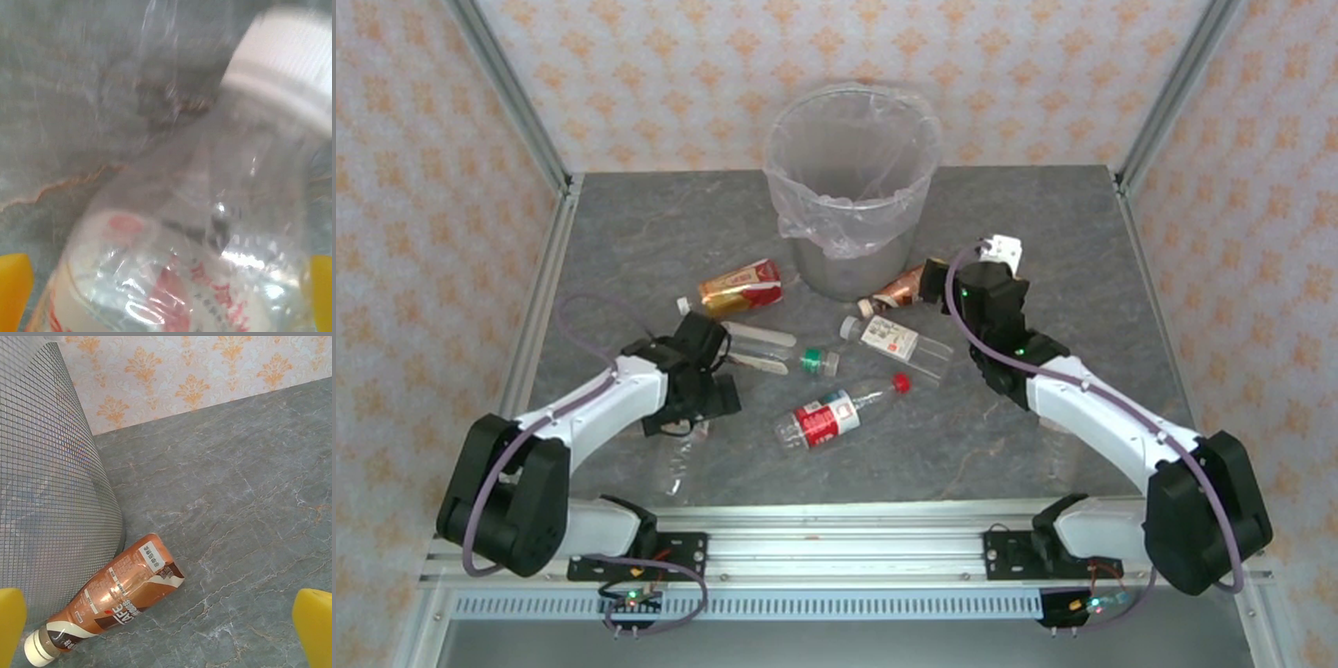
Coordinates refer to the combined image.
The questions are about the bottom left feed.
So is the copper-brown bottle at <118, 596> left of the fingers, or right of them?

left

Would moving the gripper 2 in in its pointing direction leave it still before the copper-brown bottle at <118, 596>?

yes

